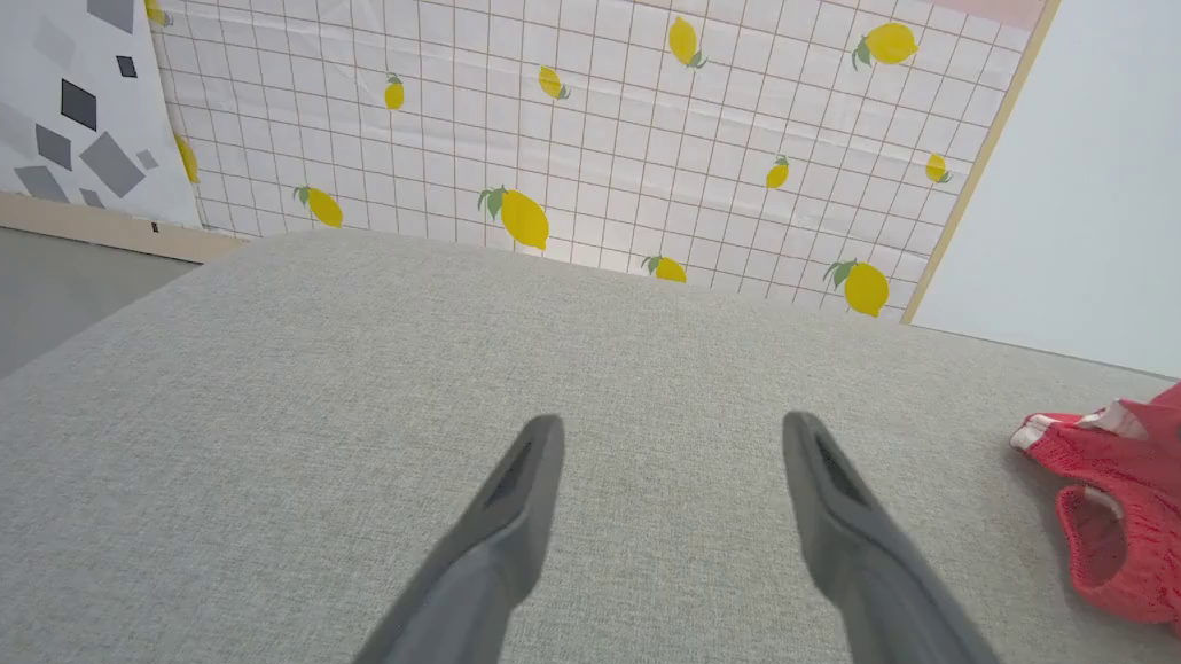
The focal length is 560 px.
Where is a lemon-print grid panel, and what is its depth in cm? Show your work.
Pixel: (605, 127)
Opposite edges: (197, 158), (983, 158)
Span in the image = 983 - 197 = 786 px
True span ≈ 124.0 cm
Distance = focal length × true span / span in the image = 560 × 124.0 / 786 = 88.3 cm
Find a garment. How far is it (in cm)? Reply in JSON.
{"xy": [1179, 540], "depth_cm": 21.2}
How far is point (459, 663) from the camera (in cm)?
6.5
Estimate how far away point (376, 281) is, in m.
0.362
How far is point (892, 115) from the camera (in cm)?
79.5
